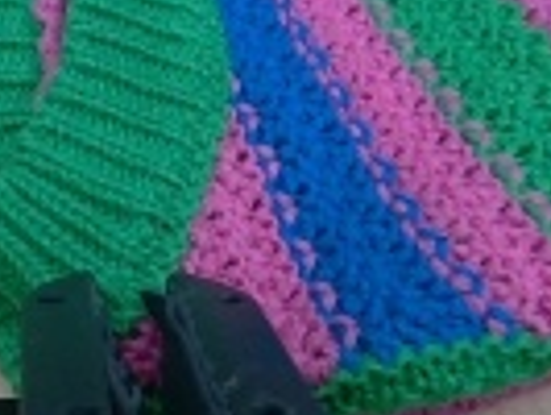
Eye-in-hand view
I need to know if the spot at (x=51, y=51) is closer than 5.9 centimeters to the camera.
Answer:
No
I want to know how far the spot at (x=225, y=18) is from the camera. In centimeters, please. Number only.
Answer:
12.2
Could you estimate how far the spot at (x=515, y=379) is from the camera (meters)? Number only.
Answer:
0.097
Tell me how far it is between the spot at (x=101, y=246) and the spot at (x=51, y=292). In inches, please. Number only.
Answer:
0.3
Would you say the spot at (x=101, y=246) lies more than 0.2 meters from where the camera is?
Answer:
No
